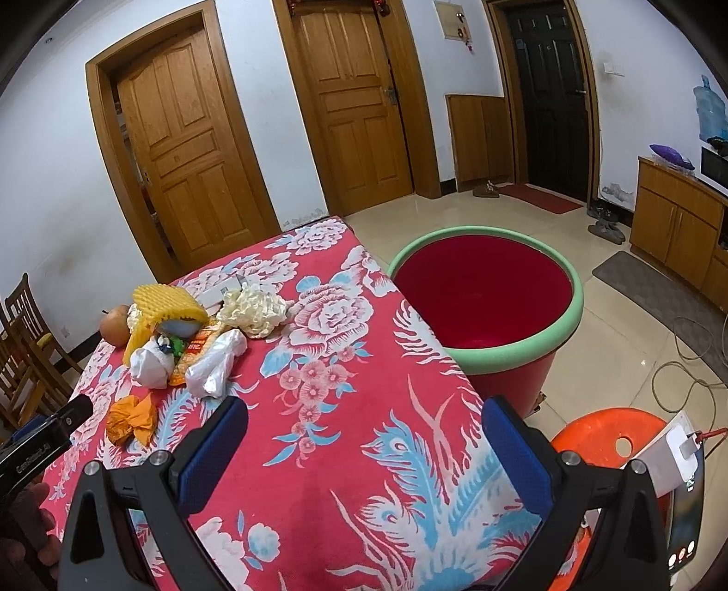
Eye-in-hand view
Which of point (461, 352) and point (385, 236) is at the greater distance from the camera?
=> It's point (385, 236).
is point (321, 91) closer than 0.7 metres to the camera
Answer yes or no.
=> No.
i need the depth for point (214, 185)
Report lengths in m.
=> Its depth is about 1.75 metres.
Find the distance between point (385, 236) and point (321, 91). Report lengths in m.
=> ~1.23 metres
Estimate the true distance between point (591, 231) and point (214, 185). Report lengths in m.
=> The distance is about 2.61 metres.
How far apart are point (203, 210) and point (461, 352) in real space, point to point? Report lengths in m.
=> The distance is about 2.16 metres.
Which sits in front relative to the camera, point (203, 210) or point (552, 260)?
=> That's point (552, 260).
